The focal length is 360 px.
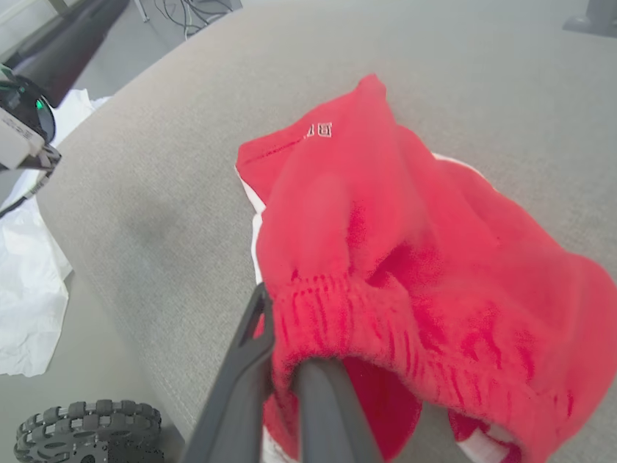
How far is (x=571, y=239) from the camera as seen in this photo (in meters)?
0.244

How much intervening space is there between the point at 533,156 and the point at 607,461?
20.8cm

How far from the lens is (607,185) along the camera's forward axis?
0.868 ft

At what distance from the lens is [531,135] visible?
303 mm

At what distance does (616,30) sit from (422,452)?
0.688m

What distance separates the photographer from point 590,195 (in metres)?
0.262

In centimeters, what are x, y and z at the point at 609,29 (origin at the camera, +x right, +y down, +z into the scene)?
(44.8, -30.2, 57.7)

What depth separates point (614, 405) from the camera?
181 mm

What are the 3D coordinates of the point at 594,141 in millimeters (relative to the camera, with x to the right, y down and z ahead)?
(213, -67, 288)

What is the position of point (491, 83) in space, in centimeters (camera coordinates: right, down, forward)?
(15.4, -12.4, 32.5)

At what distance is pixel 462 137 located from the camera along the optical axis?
31.7 cm

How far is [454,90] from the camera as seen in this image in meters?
0.334

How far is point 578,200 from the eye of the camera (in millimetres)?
262

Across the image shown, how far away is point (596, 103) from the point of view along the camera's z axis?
0.982 feet
